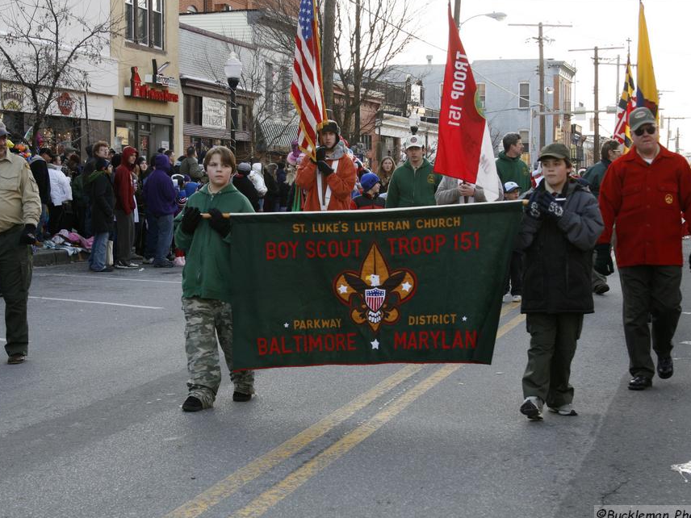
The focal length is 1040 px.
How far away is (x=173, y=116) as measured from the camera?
29940mm

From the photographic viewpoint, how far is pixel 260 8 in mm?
35393

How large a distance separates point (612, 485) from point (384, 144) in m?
45.8

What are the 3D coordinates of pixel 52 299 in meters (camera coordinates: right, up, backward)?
(-3.75, -0.52, -13.35)

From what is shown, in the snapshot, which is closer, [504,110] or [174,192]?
[174,192]

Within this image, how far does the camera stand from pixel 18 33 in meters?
23.0

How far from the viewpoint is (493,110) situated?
7524 cm

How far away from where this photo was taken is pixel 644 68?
39.8 ft

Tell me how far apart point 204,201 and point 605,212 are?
9.62 ft

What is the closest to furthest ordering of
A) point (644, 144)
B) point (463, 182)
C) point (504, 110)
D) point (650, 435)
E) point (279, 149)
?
point (650, 435), point (644, 144), point (463, 182), point (279, 149), point (504, 110)

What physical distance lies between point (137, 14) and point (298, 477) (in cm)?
2477

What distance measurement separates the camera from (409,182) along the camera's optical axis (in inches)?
435

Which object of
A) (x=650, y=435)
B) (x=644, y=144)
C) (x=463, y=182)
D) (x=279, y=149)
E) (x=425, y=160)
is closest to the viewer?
(x=650, y=435)

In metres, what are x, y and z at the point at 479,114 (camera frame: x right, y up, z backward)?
(1.04, 1.13, -8.09)

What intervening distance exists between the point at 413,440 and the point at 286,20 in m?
28.3

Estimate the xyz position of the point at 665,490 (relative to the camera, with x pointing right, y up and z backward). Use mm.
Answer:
(1563, -1133, -5068)

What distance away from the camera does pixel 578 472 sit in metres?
5.39

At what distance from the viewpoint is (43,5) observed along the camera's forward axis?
24.2 meters

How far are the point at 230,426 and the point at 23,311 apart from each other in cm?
339

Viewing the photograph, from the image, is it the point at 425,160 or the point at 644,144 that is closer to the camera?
the point at 644,144

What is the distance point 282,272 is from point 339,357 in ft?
2.15

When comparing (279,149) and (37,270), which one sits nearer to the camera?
(37,270)

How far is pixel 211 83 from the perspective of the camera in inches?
1256
